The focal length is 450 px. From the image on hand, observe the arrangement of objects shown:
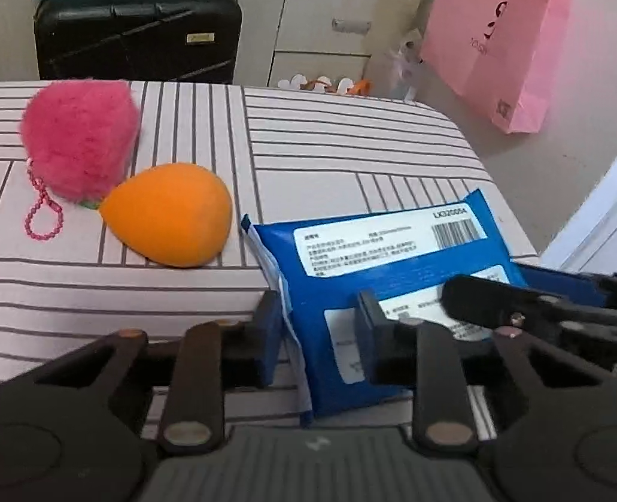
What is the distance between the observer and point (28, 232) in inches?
6.65

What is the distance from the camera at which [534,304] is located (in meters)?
0.13

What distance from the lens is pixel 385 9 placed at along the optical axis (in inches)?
37.52

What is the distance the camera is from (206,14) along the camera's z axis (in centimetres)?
63.6

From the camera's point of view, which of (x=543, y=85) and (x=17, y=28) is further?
(x=17, y=28)

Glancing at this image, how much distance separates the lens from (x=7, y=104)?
0.692 feet

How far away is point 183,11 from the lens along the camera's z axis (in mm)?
618

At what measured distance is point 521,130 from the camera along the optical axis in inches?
26.47

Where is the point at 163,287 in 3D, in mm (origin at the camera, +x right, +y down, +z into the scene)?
(-58, 16, 173)

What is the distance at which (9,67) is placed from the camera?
29.86 inches

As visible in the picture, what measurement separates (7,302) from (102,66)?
61.7 centimetres

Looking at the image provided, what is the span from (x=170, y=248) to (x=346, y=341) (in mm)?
74

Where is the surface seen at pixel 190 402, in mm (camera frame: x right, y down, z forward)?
(-20, 26, 72)

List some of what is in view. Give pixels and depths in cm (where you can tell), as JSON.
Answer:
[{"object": "blue wipes pack", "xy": [390, 244]}, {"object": "black suitcase", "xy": [139, 29], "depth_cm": 60.5}, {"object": "pink paper bag", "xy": [498, 41], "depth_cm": 65.3}, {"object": "orange egg-shaped sponge", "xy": [169, 214], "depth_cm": 16.1}, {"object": "striped table", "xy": [13, 310], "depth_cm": 14.7}, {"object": "pink fluffy ball", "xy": [79, 142], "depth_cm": 16.6}]

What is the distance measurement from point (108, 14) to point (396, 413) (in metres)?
0.68

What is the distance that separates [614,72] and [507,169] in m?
0.29

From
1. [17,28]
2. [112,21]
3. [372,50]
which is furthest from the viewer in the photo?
[372,50]

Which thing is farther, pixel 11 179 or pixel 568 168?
pixel 568 168
